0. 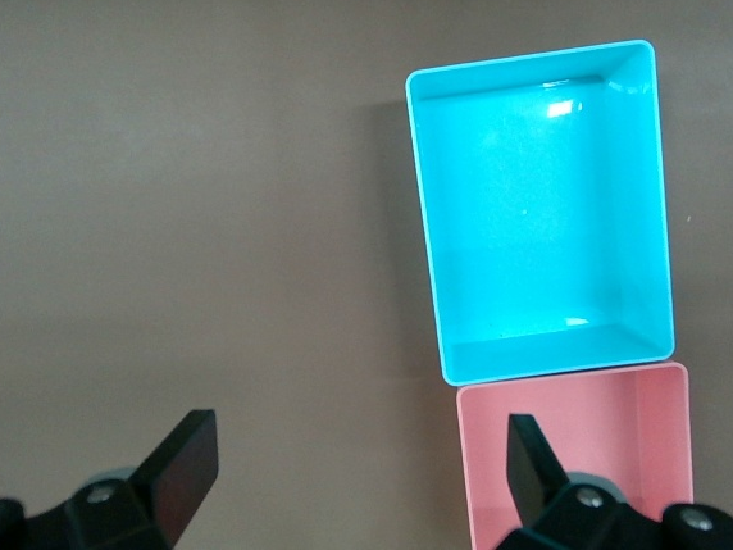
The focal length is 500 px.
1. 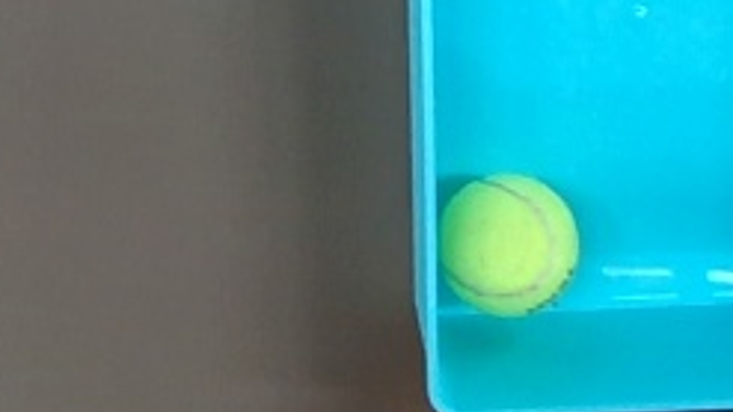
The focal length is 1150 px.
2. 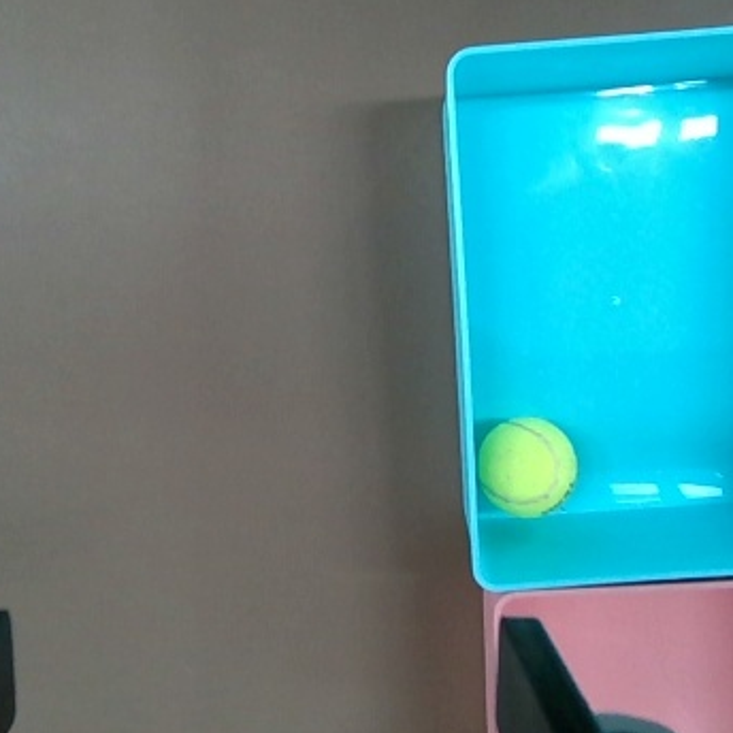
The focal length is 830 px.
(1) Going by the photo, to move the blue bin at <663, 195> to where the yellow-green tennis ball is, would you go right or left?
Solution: Left.
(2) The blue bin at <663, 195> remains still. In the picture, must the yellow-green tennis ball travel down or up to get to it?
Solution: Up.
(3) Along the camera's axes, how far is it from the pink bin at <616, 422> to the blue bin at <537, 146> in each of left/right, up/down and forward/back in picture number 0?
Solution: 4.3in left; 13.3in up; 1.4in back.
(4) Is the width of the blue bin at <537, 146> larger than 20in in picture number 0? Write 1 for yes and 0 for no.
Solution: 0
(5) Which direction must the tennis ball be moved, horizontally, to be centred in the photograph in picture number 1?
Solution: Left.
